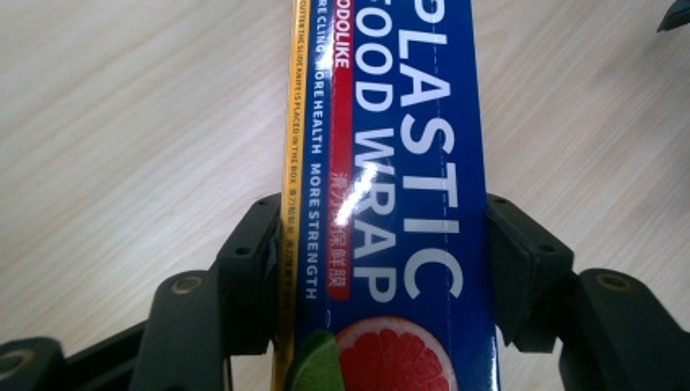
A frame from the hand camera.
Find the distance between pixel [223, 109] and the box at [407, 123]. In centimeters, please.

Approx. 13 centimeters

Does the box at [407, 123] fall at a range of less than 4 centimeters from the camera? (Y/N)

N

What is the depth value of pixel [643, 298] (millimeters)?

Approx. 63 millimeters

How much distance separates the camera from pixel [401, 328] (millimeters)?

Approx. 81 millimeters

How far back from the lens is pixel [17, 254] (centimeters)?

Approx. 17 centimeters

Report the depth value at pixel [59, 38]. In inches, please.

Approx. 7 inches

